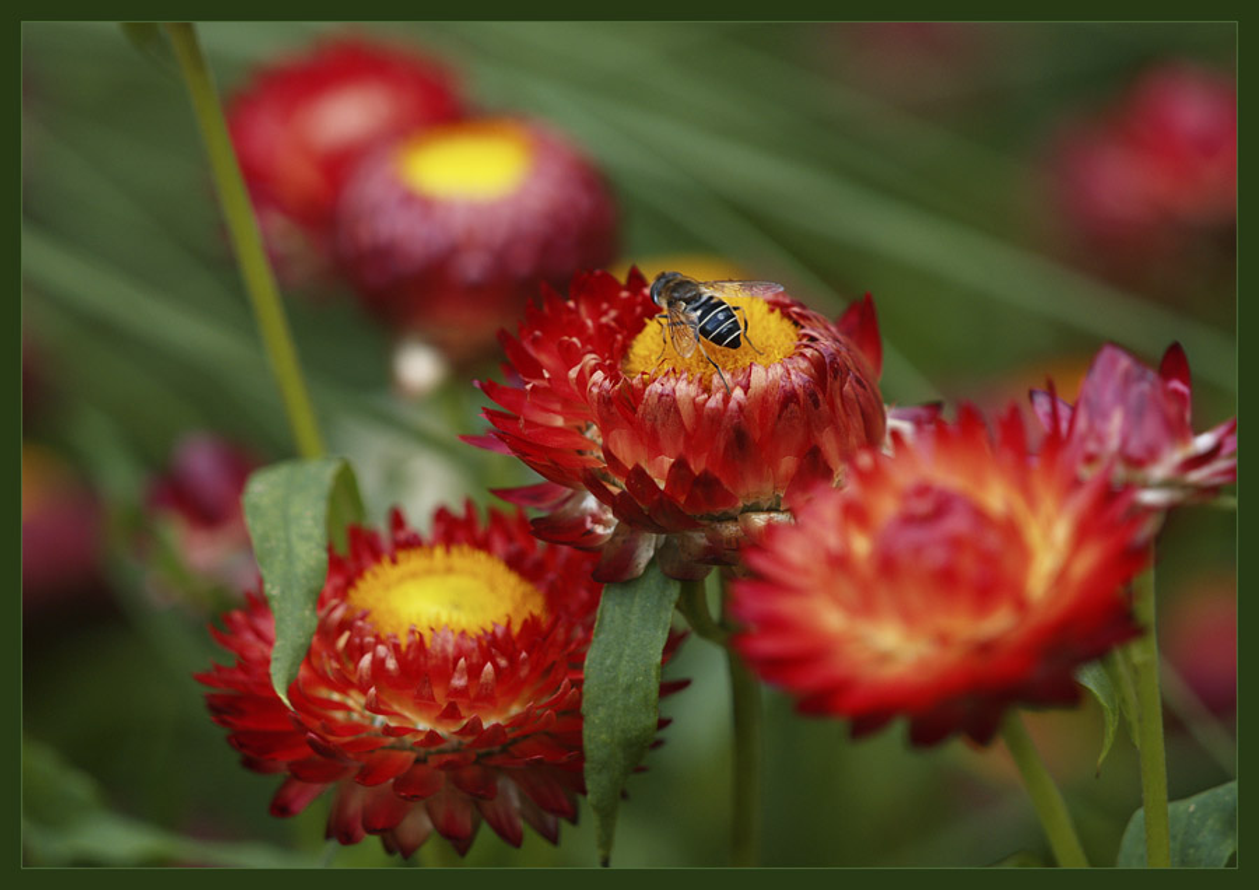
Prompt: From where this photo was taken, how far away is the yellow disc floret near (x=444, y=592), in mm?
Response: around 186 mm

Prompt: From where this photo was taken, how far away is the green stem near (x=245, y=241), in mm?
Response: around 214 mm

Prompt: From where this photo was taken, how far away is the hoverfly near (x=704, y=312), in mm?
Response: around 179 mm

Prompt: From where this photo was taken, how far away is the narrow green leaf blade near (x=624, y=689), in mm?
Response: around 167 mm

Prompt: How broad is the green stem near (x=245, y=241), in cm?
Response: around 0.3 cm

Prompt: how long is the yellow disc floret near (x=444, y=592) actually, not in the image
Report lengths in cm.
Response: around 1.6 cm

